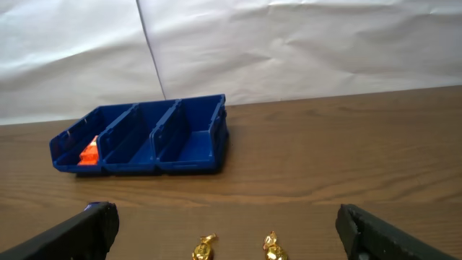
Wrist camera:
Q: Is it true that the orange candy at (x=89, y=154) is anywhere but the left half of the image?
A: no
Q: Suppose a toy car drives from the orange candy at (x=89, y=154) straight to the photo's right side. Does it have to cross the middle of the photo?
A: yes
